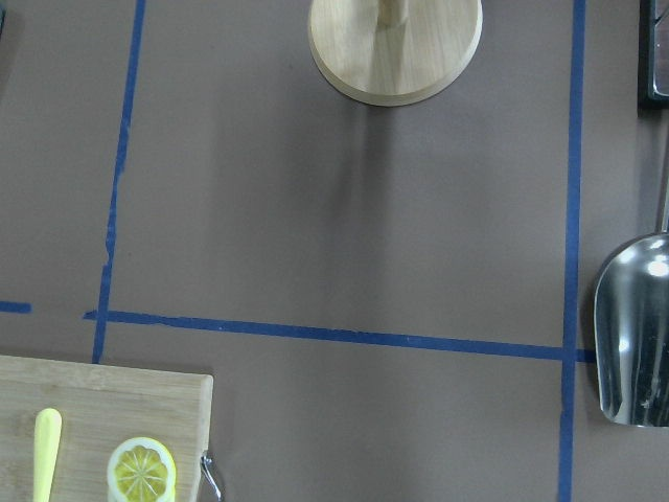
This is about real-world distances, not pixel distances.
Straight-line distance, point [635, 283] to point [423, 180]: 179 mm.
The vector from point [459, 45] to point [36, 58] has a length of 412 mm.
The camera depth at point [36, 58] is 481 mm.
